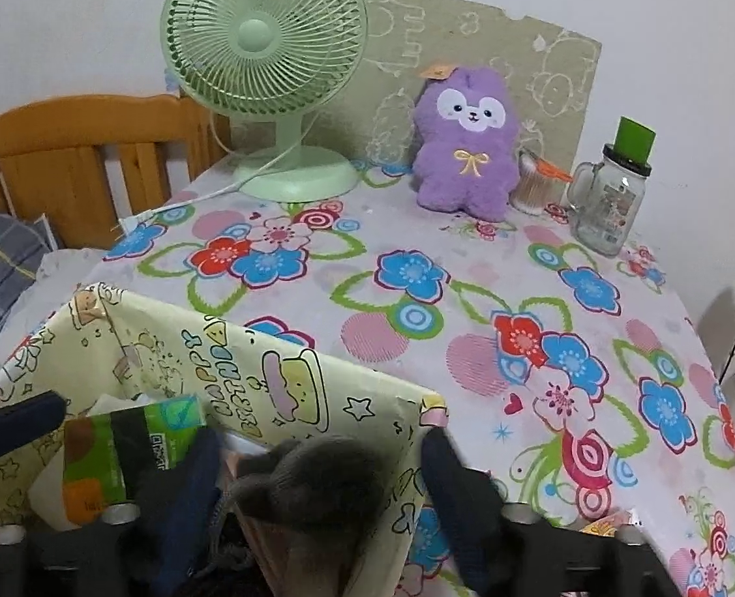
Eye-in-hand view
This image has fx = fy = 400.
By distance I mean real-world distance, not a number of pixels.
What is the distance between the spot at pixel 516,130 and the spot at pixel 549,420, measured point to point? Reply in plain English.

Straight-line distance, the spot at pixel 516,130 to the spot at pixel 549,420: 39 cm.

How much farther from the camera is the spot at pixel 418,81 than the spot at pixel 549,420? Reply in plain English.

The additional distance from the camera to the spot at pixel 418,81, beyond the spot at pixel 549,420, is 26 cm.

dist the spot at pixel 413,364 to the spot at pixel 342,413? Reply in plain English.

The vector from the spot at pixel 413,364 to the spot at pixel 342,413 has a length of 13 cm.

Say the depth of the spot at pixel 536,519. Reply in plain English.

As far as I can tell, the spot at pixel 536,519 is 7 cm from the camera.

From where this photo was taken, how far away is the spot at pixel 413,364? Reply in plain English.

The distance between the lens and the spot at pixel 413,364 is 30 cm.

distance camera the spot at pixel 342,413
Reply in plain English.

The scene depth at the spot at pixel 342,413 is 17 cm.

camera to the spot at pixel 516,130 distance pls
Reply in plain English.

The camera is separated from the spot at pixel 516,130 by 48 cm.

